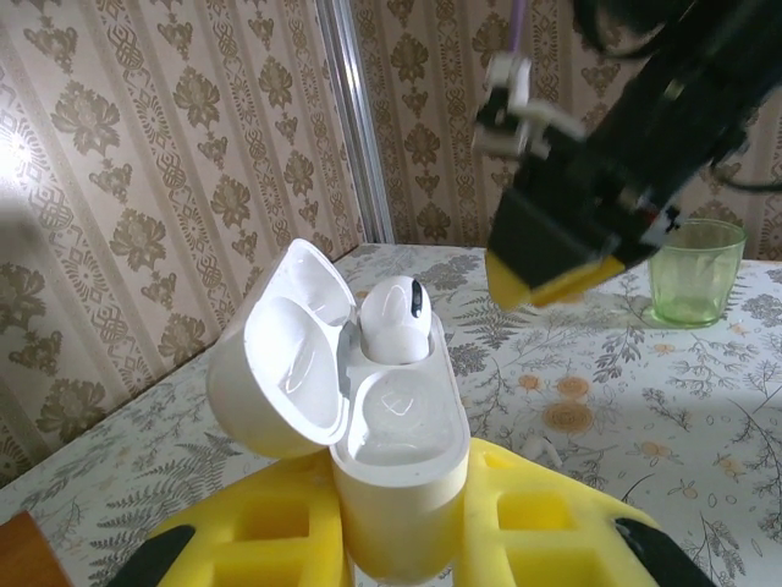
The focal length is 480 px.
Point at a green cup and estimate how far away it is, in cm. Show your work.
Pixel: (693, 272)
Endpoints: (676, 323), (708, 218)
Apparent size = sqrt((708 - 676)**2 + (323 - 218)**2) = 110 px
Actual size ~ 11.0 cm
Distance = focal length * actual size / apparent size = 480 * 11.0 / 110 = 48.0 cm
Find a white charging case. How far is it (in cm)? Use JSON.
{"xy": [398, 471], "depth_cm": 6.5}
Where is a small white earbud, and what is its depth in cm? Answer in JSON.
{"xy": [535, 446], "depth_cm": 36.1}
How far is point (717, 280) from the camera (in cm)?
43.8
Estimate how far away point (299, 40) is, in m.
0.730
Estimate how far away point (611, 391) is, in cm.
41.4
